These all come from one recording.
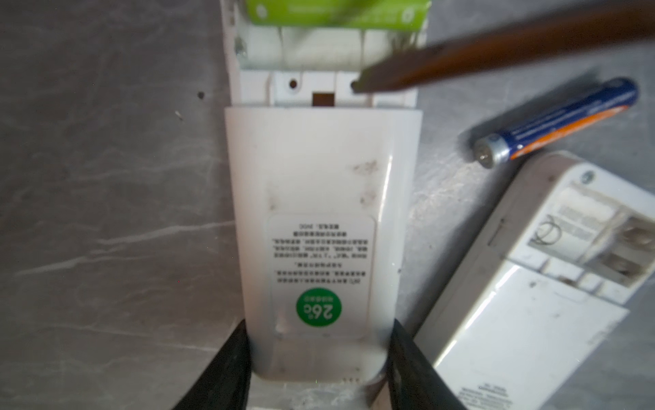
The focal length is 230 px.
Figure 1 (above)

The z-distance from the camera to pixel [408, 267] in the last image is 4 inches.
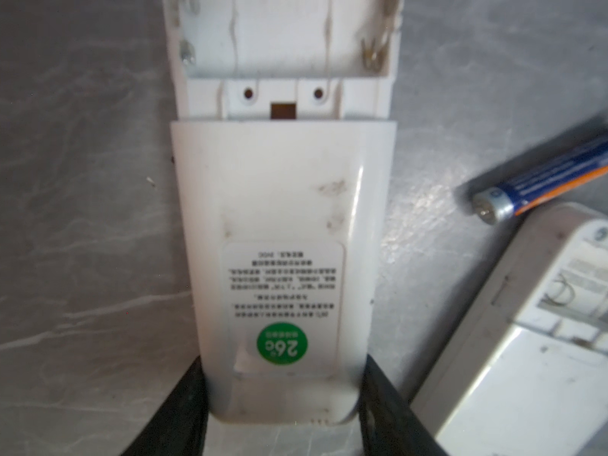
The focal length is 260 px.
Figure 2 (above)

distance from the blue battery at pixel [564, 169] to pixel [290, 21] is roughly 3 inches
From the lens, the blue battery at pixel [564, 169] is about 3 inches away.
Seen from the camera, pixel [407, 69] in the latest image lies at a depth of 3 inches.
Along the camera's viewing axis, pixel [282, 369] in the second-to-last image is 3 inches out.
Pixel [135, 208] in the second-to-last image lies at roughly 3 inches from the camera.
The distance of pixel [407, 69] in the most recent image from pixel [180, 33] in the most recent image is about 2 inches.
